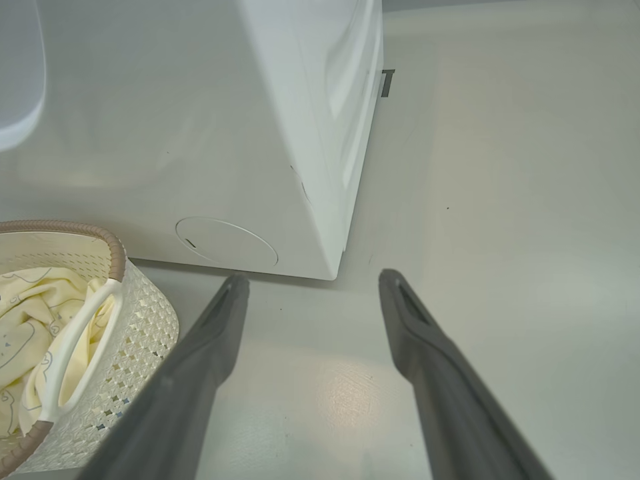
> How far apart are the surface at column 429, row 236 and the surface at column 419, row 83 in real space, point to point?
Looks like 30.2 centimetres.
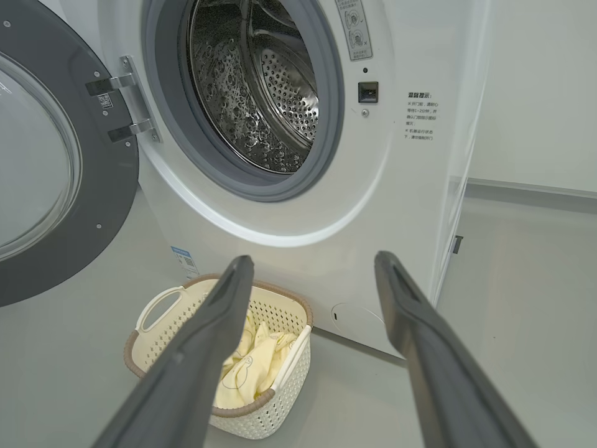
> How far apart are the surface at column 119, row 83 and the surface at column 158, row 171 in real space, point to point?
Looks like 15.6 centimetres.
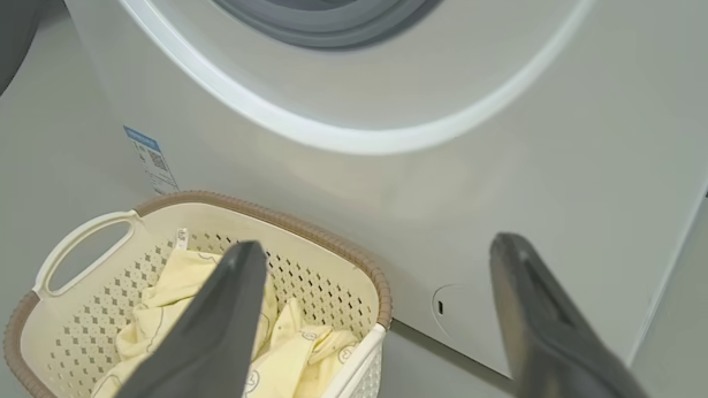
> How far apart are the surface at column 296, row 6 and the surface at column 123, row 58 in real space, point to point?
Looks like 23.1 centimetres.
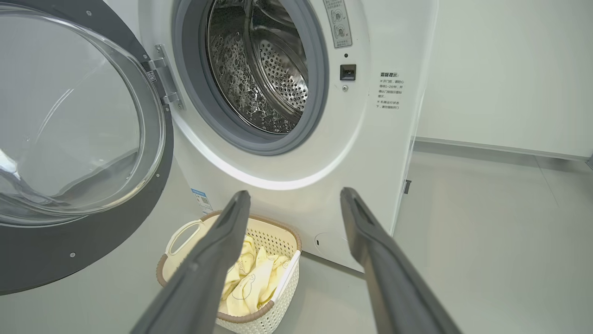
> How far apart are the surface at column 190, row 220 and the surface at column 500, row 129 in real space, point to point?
Looks like 110.3 centimetres.
